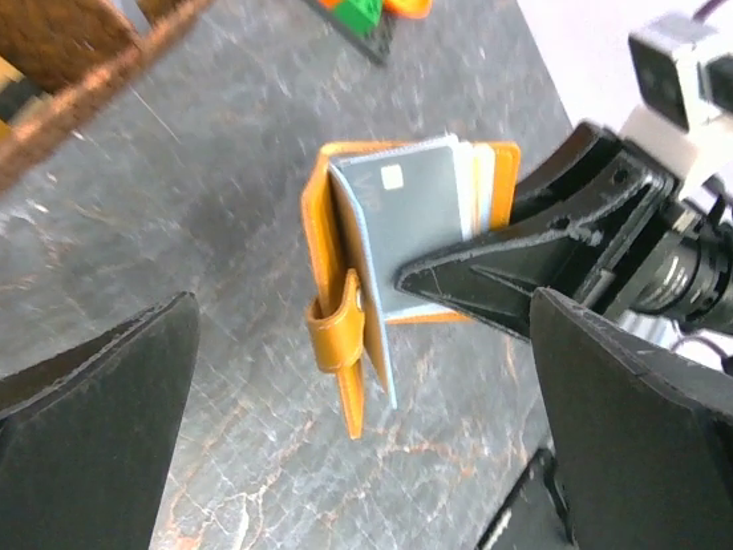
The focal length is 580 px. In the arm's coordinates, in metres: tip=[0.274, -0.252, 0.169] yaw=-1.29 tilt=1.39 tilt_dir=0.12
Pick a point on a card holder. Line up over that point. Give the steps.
Card holder: at (339, 323)
Going straight down, the gripper lands at: (128, 388)
Offset right in the picture ~ 0.023 m
Offset up in the picture ~ 0.008 m
Picture right, in the arm's axes = (cos(yaw), sin(yaw)) = (cos(-1.29), sin(-1.29)) = (0.277, -0.961)
Picture up, in the arm's axes = (-sin(yaw), cos(yaw)) = (0.961, 0.277)
Move = offset right * picture right + offset up * picture up = 0.023 * (0.277, -0.961) + 0.008 * (0.961, 0.277) = (0.014, -0.020) m
Goal = tip + move = (0.274, -0.252) + (0.014, -0.020) = (0.288, -0.272) m
Length of the move = sqrt(0.014**2 + (-0.020)**2) = 0.024 m
Lined up before moving (within 0.02 m)? 0.024 >= 0.02, so no
